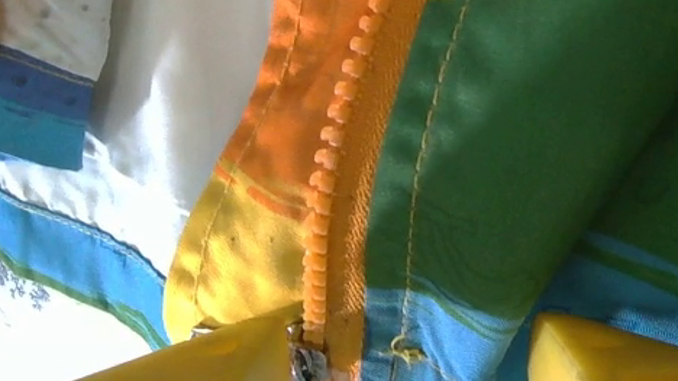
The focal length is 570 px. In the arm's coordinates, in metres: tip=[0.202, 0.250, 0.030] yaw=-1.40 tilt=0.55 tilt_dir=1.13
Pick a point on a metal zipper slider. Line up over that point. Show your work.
Metal zipper slider: pixel (309, 365)
Where the gripper would land: (409, 344)
Error right in the picture ≈ -0.015 m
Error up in the picture ≈ -0.003 m
Picture right, in the arm's axes = (cos(yaw), sin(yaw)) = (cos(-1.40), sin(-1.40)) = (0.170, -0.985)
Picture up, in the arm's axes = (-sin(yaw), cos(yaw)) = (0.985, 0.170)
Move = error right * picture right + error up * picture up = -0.015 * (0.170, -0.985) + (-0.003) * (0.985, 0.170) = (-0.006, 0.014) m
Target = tip + move = (0.202, 0.250) + (-0.006, 0.014) = (0.196, 0.264) m
Distance to move = sqrt((-0.006)^2 + 0.014^2) = 0.015 m
Already lined up (within 0.02 m)? 0.015 < 0.02, so yes
